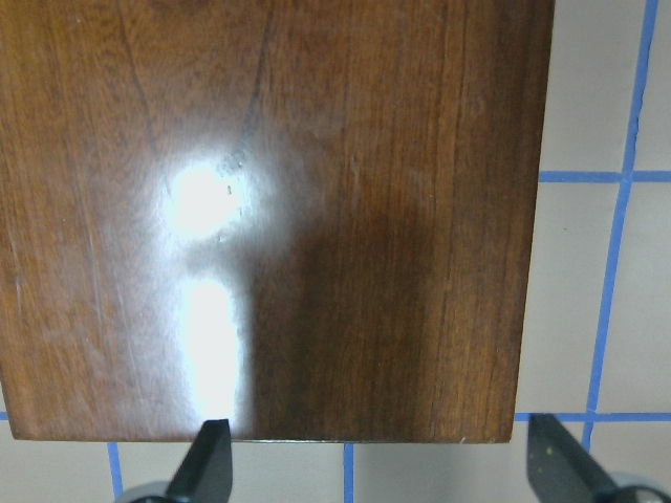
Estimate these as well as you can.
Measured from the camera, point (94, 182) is 21.7cm away.
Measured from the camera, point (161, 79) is 20.6cm away.
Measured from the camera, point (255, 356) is 24.0cm away.
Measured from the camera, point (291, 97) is 20.9cm away.
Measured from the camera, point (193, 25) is 20.1cm away.
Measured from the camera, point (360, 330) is 23.6cm away.
